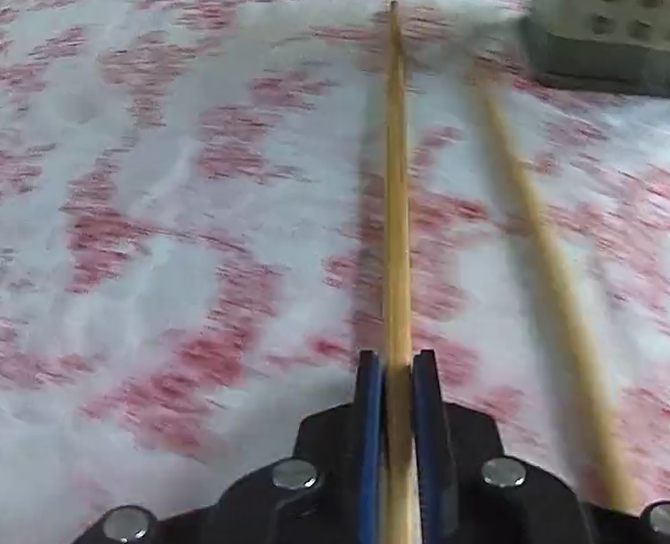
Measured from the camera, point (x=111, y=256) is 15.4 centimetres away.
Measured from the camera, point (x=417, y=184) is 16.5 centimetres away.
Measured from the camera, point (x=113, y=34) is 23.0 centimetres away.
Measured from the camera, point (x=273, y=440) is 12.2 centimetres away.
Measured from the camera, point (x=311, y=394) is 12.8 centimetres away.
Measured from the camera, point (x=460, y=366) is 13.0 centimetres away.
